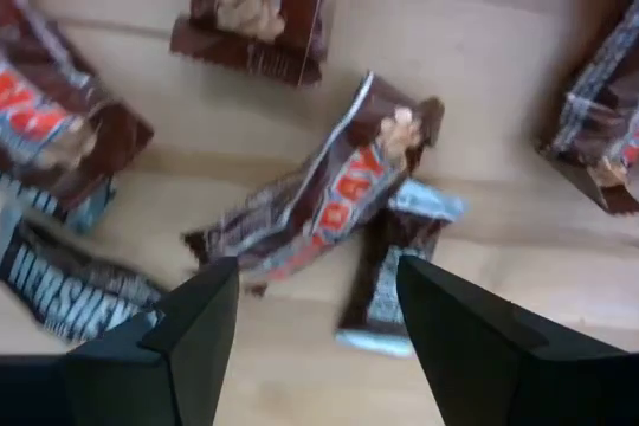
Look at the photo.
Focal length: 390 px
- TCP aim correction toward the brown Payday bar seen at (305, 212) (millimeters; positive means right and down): -7, -17
